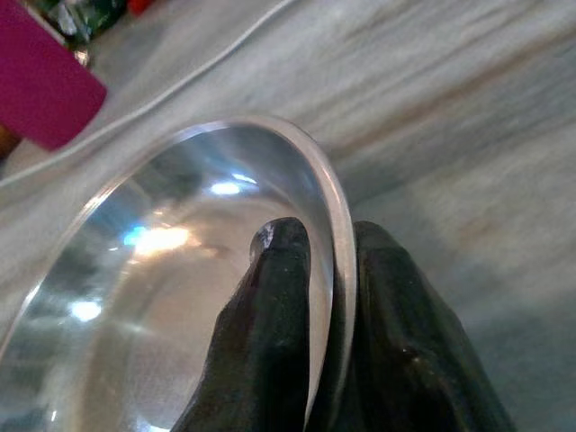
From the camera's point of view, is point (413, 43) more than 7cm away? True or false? true
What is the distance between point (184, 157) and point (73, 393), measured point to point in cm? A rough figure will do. 11cm
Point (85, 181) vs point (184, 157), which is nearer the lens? point (184, 157)
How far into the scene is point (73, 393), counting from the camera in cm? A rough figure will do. 15cm
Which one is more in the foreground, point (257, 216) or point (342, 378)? point (342, 378)
